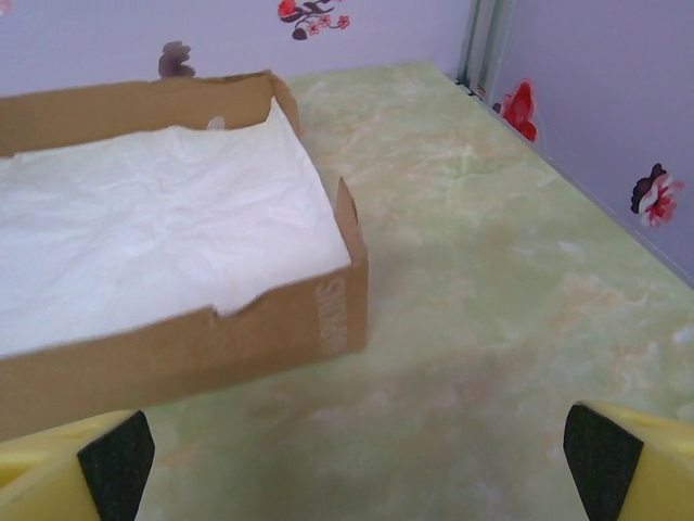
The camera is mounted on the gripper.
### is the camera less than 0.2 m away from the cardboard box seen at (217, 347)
Yes

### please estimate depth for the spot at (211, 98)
0.302 m

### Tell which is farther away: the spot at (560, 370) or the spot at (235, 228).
The spot at (235, 228)

